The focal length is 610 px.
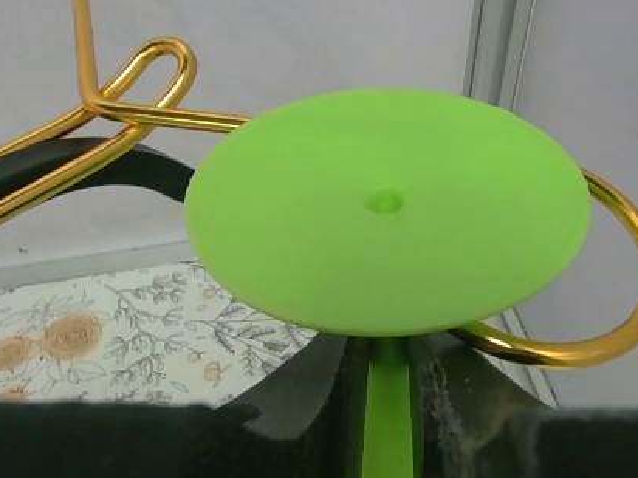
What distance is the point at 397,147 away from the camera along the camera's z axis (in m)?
0.121

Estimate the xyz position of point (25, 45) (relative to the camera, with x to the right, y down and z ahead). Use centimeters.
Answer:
(-17.7, -11.8, 38.8)

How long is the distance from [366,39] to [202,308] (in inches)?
8.89

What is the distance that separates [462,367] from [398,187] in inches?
1.41

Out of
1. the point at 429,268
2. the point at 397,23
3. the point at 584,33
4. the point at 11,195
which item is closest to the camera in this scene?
the point at 429,268

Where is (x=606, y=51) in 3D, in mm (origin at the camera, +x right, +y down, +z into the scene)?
(152, -100, 304)

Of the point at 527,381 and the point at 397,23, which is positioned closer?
the point at 397,23

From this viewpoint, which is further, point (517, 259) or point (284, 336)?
point (284, 336)

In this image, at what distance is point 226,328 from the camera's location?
44.3 cm

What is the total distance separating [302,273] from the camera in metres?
0.097

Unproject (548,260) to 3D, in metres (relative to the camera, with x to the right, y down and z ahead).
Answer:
(0.037, 0.004, 0.095)

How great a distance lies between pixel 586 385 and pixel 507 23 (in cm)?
25.0

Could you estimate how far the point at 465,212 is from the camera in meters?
0.105

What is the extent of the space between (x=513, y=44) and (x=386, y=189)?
33.2 centimetres

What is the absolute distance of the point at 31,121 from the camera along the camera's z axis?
42.6 centimetres

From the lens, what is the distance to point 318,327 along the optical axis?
9.0 centimetres

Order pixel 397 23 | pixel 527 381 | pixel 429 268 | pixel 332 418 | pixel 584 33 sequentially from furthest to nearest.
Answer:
pixel 527 381 > pixel 397 23 > pixel 584 33 > pixel 429 268 > pixel 332 418

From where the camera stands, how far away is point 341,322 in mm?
91

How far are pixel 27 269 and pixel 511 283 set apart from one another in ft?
1.570

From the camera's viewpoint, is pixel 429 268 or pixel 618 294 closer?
pixel 429 268

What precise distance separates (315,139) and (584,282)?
0.998 ft

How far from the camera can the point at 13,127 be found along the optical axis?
0.427 m

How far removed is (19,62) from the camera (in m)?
0.396
